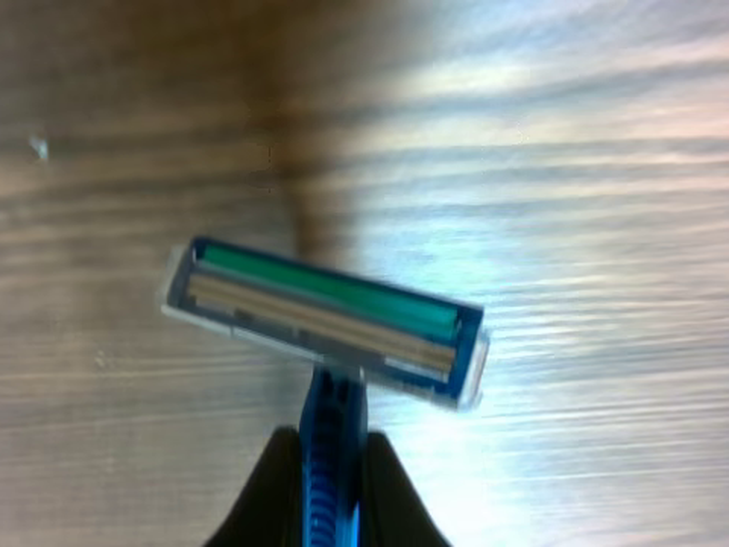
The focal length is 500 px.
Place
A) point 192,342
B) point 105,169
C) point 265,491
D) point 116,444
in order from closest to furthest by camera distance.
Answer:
point 265,491 < point 105,169 < point 192,342 < point 116,444

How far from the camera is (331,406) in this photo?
8.3cm

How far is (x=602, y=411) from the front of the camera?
0.139m

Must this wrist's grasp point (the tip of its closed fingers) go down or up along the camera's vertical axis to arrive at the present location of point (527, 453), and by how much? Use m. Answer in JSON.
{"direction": "down", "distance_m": 0.020}

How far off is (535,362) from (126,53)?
112 mm

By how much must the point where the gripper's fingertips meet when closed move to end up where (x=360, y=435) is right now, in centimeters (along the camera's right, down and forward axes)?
(0.5, -0.6, -0.9)

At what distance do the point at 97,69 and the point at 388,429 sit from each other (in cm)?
11.2

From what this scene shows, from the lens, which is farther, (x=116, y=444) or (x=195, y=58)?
(x=116, y=444)

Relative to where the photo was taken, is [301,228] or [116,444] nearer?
[301,228]

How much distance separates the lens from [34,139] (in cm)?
8.9

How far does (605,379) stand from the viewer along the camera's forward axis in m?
0.131

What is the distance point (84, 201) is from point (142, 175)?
1.4 centimetres

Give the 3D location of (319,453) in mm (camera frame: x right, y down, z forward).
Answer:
(-8, 30, 82)

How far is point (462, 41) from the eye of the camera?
82 millimetres

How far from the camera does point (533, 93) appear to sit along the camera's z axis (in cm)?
8.7

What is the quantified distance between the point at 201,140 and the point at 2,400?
102mm

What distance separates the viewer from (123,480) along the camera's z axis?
0.155m

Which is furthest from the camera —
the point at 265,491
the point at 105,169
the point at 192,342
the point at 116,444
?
the point at 116,444

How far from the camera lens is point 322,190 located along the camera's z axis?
0.319 ft

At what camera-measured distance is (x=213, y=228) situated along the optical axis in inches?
3.99

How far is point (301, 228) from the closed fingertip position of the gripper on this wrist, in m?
0.044

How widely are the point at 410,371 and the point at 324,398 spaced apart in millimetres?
18

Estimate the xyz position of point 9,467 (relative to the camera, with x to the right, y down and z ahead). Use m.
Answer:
(-0.114, 0.062, 0.150)

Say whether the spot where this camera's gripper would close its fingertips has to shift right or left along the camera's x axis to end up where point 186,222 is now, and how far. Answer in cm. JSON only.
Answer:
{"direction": "left", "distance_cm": 3.1}

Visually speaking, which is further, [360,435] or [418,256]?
[418,256]

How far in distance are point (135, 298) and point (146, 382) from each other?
0.029 meters

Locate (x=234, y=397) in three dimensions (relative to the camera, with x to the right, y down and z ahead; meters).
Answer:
(-0.036, 0.034, 0.133)
